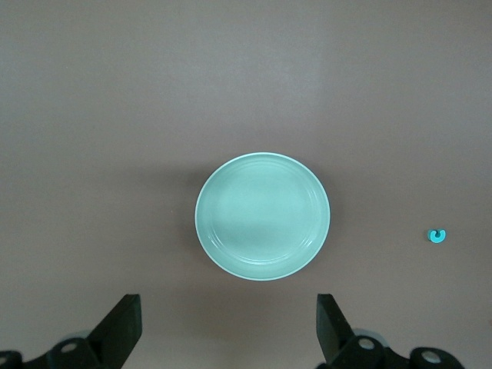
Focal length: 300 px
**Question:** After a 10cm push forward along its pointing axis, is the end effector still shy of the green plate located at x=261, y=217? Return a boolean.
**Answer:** true

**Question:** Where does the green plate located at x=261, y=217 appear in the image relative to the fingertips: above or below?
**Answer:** above

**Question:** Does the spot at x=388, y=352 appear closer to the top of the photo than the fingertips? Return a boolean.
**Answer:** false

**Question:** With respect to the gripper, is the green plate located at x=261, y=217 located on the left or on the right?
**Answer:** right

